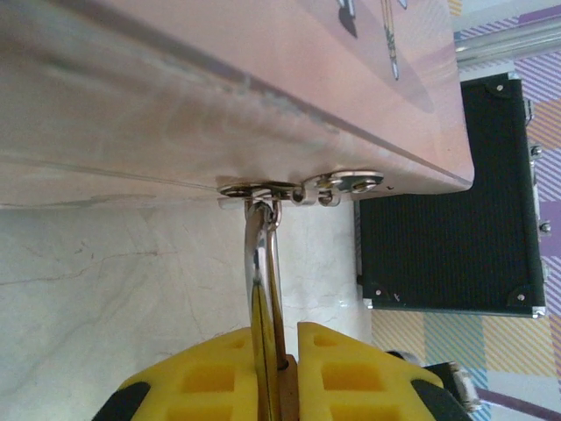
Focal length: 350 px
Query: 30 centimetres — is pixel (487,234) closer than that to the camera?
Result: no
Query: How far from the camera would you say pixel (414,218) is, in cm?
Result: 45.1 centimetres
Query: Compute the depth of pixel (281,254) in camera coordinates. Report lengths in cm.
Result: 27.4 centimetres
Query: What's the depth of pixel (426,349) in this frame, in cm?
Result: 57.1 centimetres
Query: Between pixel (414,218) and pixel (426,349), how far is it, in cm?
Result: 26.1 centimetres
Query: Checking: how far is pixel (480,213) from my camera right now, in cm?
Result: 41.5 centimetres
